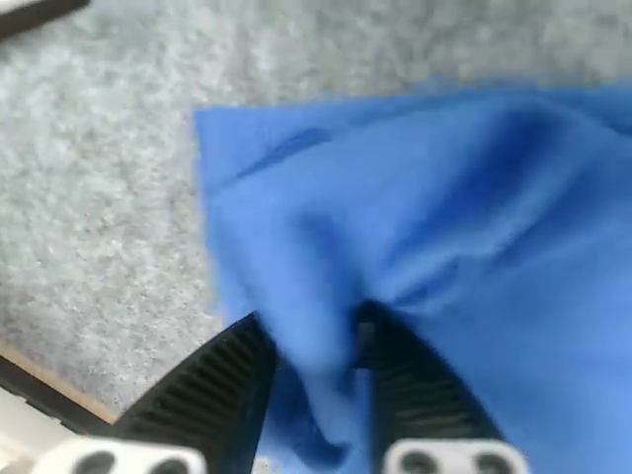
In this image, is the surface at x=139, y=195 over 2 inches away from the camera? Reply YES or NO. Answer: YES.
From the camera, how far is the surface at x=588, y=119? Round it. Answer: Roughly 3 inches.
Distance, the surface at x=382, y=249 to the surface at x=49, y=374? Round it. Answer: Roughly 5 inches.
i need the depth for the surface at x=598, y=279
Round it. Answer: Roughly 4 inches.
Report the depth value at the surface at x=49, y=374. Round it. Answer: Roughly 6 inches.
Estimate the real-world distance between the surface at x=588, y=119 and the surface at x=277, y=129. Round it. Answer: Roughly 2 inches.
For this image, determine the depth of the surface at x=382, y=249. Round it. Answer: Roughly 4 inches.
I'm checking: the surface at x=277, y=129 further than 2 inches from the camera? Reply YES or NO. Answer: YES.
